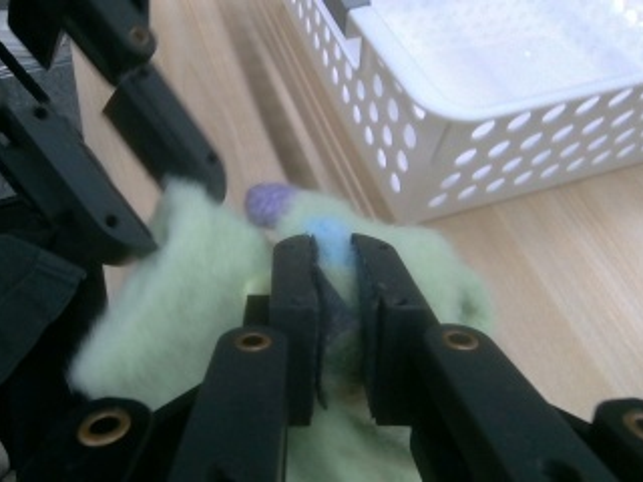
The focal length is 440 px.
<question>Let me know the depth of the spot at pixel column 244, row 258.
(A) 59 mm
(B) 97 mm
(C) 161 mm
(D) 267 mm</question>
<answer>B</answer>
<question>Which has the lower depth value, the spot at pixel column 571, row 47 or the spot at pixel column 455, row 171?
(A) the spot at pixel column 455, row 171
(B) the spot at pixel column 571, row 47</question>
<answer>A</answer>
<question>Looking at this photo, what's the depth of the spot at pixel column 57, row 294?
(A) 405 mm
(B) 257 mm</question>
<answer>B</answer>
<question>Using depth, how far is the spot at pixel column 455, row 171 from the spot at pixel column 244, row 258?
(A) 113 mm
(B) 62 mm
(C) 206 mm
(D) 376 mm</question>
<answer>A</answer>
